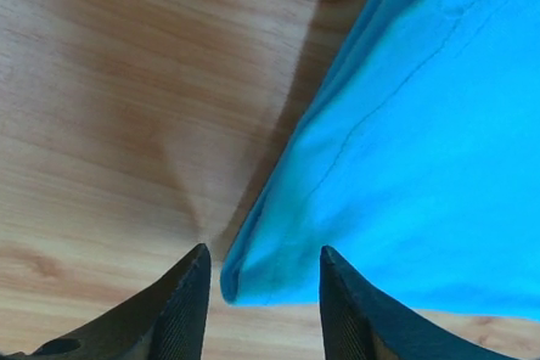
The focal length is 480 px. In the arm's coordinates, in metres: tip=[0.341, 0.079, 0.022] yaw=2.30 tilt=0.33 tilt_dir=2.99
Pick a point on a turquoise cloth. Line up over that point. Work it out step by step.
Turquoise cloth: pixel (466, 155)
Going straight down, the gripper lands at: (257, 244)
Gap right in the image ≈ 0.071 m
Gap up in the image ≈ 0.024 m
Image right, in the arm's axes = (cos(yaw), sin(yaw)) = (cos(2.30), sin(2.30)) = (-0.666, 0.746)
Image up, in the arm's axes = (-sin(yaw), cos(yaw)) = (-0.746, -0.666)
Move = gap right × image right + gap up × image up = 0.071 × (-0.666, 0.746) + 0.024 × (-0.746, -0.666) = (-0.065, 0.037) m
Target = tip + move = (0.341, 0.079) + (-0.065, 0.037) = (0.276, 0.116) m
Distance to move = √((-0.065)² + 0.037²) = 0.075 m
Lined up already (within 0.02 m)? 0.075 ≥ 0.02, so no
